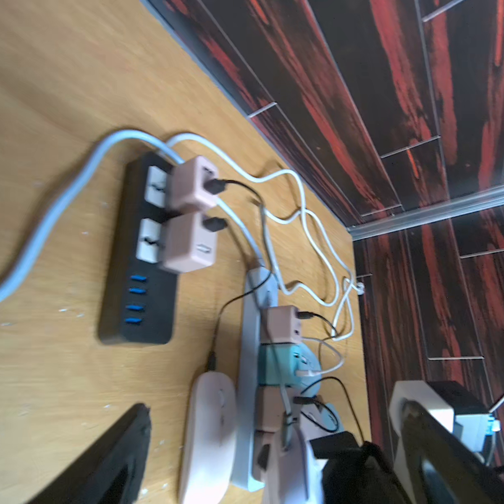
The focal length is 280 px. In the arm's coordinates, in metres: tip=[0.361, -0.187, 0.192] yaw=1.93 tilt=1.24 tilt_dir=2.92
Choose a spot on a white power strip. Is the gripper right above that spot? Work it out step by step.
White power strip: at (250, 348)
Where the gripper would land: (36, 408)
Error right in the image ≈ 0.189 m
Error up in the image ≈ 0.054 m
Image right, in the arm's axes = (cos(yaw), sin(yaw)) = (cos(1.93), sin(1.93)) = (-0.352, 0.936)
Image up, in the arm's axes = (-sin(yaw), cos(yaw)) = (-0.936, -0.352)
Move = error right × image right + error up × image up = 0.189 × (-0.352, 0.936) + 0.054 × (-0.936, -0.352) = (-0.117, 0.158) m
New position = tip + move = (0.361, -0.187) + (-0.117, 0.158) = (0.244, -0.029) m
Length of the move = √((-0.117)² + 0.158²) = 0.197 m
Lined up (within 0.02 m)? 0.197 ≥ 0.02, so no
